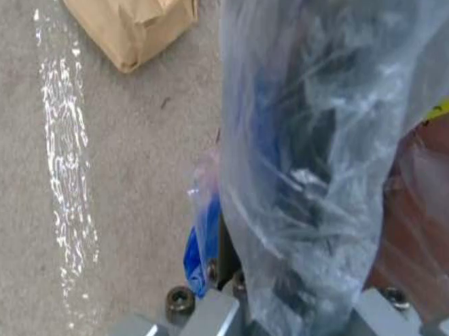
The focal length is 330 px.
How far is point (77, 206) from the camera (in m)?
0.363
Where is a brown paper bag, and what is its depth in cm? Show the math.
Location: (130, 2)
Opposite edges: (71, 13), (197, 13)
Span in pixels = 197 - 71 = 126 px
True span ~ 12.8 cm
Depth = focal length * true span / span in pixels = 330 * 12.8 / 126 = 33.5 cm
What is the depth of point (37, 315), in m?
0.360
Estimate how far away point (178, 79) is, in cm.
38.1
